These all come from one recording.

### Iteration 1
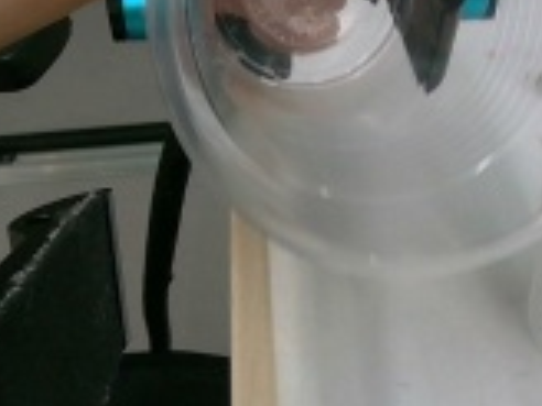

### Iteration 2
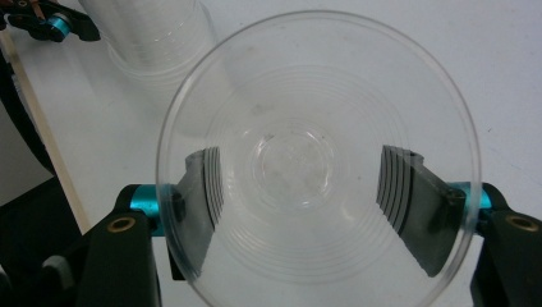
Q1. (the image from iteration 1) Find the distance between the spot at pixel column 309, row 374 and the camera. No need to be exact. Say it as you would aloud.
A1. Twenty-six centimetres

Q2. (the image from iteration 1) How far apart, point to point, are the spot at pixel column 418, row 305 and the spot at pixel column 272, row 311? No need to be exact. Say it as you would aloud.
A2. Six centimetres

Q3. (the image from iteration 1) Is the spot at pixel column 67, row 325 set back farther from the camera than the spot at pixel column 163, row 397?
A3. Nope

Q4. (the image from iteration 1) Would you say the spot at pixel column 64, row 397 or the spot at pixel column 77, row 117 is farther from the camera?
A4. The spot at pixel column 77, row 117

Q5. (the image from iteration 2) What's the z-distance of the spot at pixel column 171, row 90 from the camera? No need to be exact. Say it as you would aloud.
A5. Nineteen centimetres

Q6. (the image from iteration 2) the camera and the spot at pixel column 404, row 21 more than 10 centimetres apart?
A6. Yep

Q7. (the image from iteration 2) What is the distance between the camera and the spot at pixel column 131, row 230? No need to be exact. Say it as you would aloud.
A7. Six centimetres

